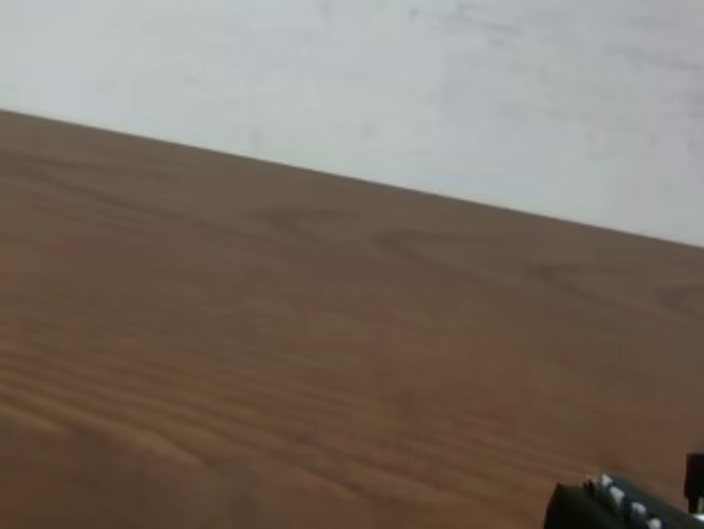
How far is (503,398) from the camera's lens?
1.349ft

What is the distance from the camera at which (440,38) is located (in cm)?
56.9

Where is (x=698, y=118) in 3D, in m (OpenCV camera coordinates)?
(0.261, -0.112, 0.603)

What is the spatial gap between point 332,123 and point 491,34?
138mm

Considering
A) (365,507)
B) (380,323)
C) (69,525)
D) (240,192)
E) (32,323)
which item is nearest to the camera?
(69,525)

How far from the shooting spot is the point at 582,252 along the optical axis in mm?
596

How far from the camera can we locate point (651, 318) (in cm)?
52.8

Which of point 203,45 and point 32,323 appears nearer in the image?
point 32,323

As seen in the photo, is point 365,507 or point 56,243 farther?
point 56,243

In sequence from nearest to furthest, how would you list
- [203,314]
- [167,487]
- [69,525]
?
[69,525], [167,487], [203,314]

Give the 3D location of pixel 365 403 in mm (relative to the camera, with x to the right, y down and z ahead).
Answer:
(5, 71, 378)

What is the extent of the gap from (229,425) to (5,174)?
28.7 cm

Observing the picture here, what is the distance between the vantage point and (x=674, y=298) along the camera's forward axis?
0.56m

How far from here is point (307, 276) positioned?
1.544ft

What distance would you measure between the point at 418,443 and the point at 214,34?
0.36m

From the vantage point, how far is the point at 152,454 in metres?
0.31

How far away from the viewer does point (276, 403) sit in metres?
0.36

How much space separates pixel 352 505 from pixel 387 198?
324mm

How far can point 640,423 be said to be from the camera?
1.385ft

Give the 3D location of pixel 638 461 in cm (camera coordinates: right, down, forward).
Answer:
(14.2, 10.0, 39.3)

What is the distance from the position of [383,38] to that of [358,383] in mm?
296

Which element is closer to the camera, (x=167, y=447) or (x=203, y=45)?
(x=167, y=447)

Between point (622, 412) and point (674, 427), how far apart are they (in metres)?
0.03
